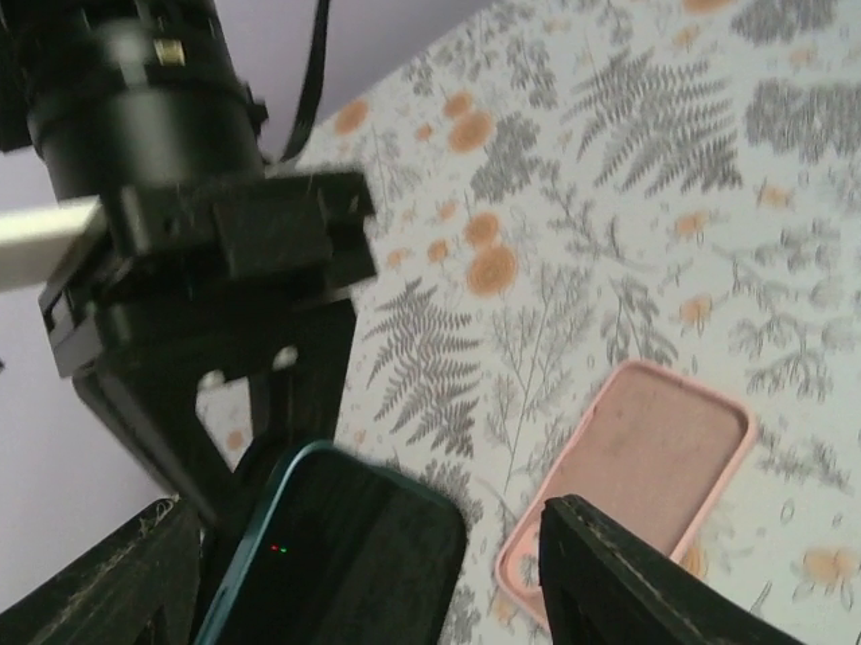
**Which side edge of the frame is the pink case at pixel (653, 403) closest to: left or right?**
right

**With pixel x increasing to the right, is the pink case at pixel (653, 403)'s x-coordinate minus the image centre's x negative or positive?**
positive

